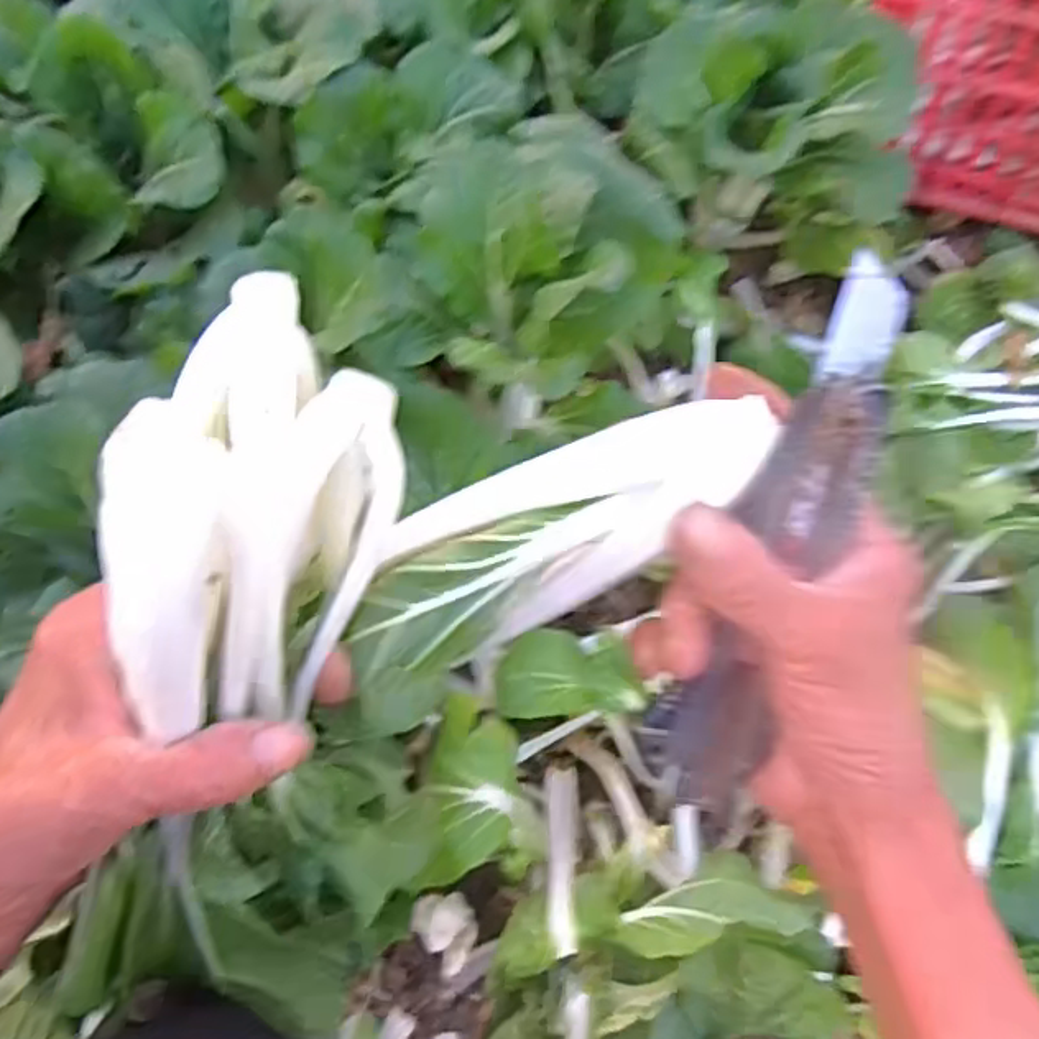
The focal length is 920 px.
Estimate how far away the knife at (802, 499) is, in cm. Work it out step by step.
Edge pixels: (891, 272), (678, 805)
Actual span across the view ≈ 17.6 cm
Span in the image = √((891 - 678)² + (805 - 272)²) = 574 px
Distance = focal length × actual span / span in the image = 920 × 17.6 / 574 = 28.2 cm
